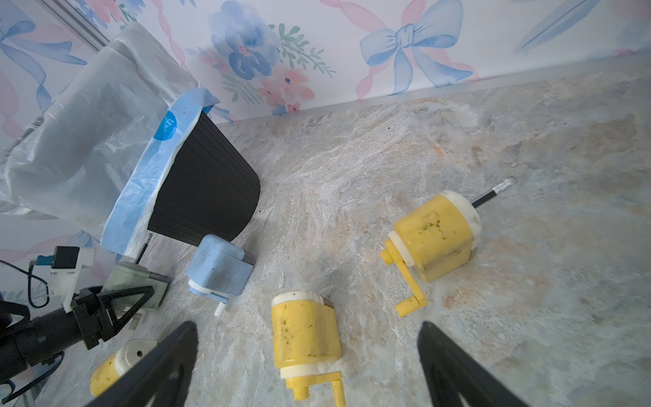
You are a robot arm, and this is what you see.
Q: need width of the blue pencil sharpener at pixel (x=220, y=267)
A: That'd be about 8.6 centimeters.
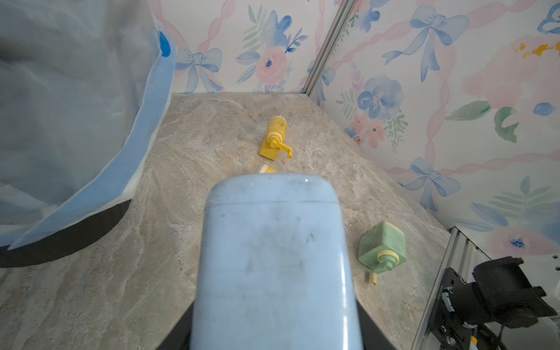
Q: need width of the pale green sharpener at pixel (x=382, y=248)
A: That'd be about 9.5 centimeters.
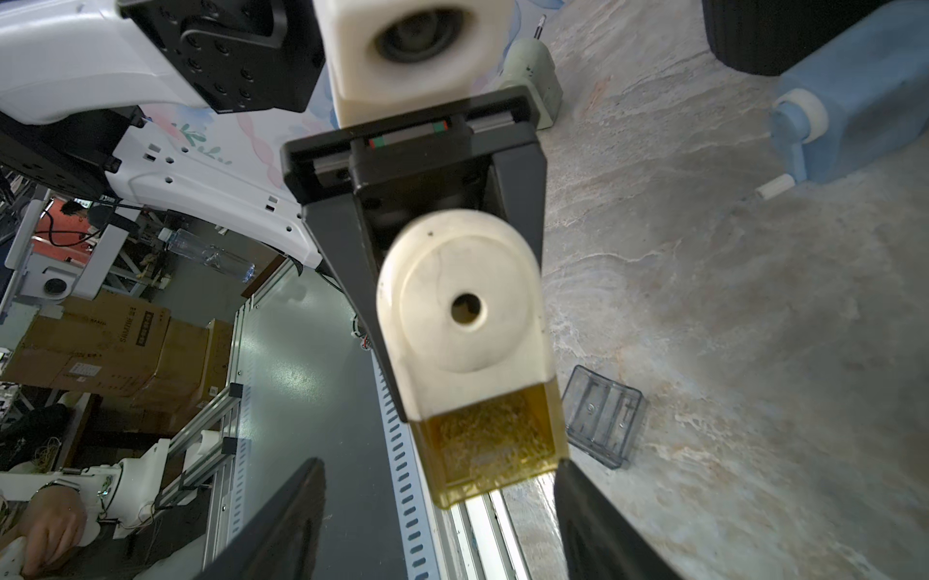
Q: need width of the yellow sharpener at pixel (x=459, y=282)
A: That'd be about 4.4 centimeters.
